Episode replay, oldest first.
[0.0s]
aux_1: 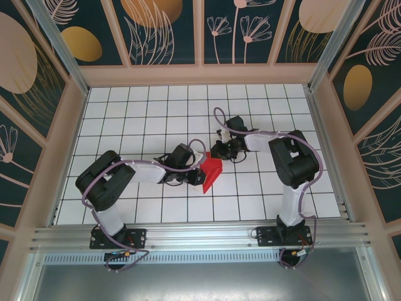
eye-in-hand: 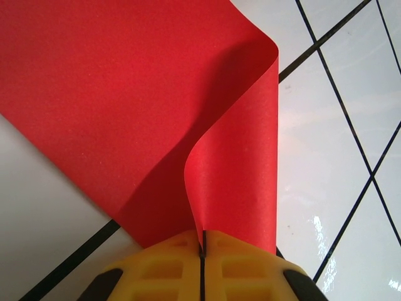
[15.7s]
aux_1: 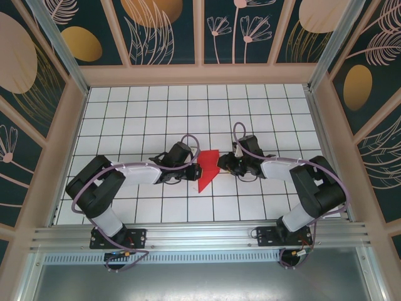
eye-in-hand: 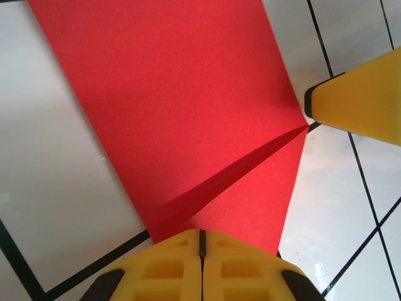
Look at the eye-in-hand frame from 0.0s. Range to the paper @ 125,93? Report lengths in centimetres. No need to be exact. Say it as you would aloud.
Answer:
eight centimetres
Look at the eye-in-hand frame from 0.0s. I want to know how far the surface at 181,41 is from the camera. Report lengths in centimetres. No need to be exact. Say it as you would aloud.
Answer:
nine centimetres
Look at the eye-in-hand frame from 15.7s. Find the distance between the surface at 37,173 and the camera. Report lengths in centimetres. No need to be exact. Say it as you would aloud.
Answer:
nine centimetres
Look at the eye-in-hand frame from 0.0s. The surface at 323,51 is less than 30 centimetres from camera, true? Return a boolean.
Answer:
true
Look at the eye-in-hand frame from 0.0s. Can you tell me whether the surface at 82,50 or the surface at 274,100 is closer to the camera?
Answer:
the surface at 82,50
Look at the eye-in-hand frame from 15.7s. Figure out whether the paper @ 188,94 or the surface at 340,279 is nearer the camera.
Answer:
the paper @ 188,94
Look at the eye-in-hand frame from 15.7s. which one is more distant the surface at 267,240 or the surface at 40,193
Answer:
the surface at 267,240
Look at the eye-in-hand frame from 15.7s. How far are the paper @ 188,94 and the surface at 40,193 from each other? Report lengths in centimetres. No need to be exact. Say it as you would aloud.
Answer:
seven centimetres
